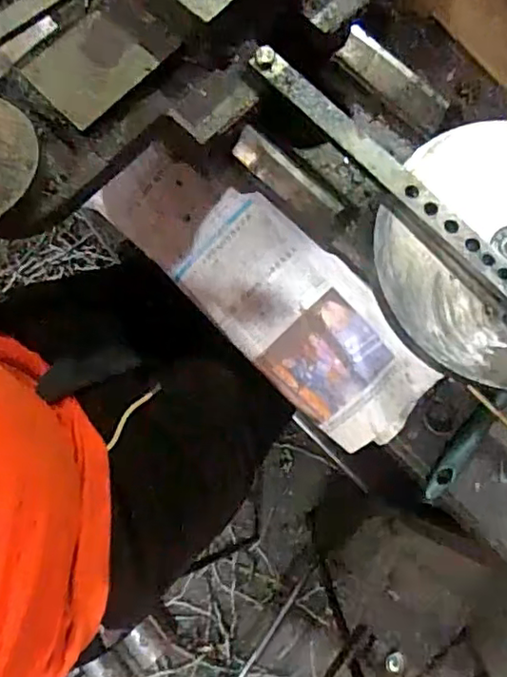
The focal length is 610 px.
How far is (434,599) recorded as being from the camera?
1.194 metres

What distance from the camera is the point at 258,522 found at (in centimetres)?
122.9

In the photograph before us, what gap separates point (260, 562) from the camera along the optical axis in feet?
3.938

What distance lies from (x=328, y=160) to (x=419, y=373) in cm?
20.0

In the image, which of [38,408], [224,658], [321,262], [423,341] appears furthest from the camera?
[224,658]

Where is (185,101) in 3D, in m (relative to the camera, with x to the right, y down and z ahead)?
(-0.050, -0.175, 0.438)

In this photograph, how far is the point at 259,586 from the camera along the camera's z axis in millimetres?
1194

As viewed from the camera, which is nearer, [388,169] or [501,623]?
[388,169]

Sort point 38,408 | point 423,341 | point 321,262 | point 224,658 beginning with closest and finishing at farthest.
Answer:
1. point 423,341
2. point 38,408
3. point 321,262
4. point 224,658

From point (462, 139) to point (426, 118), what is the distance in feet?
0.151

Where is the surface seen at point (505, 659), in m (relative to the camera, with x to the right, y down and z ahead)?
(0.507, 0.645, 1.263)

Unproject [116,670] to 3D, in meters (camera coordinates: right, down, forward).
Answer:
(-0.136, 0.328, 0.611)

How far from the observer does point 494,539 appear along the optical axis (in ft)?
1.746

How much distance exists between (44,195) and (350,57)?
0.264 metres

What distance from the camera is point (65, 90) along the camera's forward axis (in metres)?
0.420

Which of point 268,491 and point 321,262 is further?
point 268,491

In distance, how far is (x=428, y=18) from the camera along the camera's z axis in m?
0.587

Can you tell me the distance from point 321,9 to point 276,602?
1.049 meters

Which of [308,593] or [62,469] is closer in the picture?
[62,469]

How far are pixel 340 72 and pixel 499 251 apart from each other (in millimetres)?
202

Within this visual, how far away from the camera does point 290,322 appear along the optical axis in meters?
0.536

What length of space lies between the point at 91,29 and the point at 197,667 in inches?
44.11

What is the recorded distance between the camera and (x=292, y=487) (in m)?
1.224
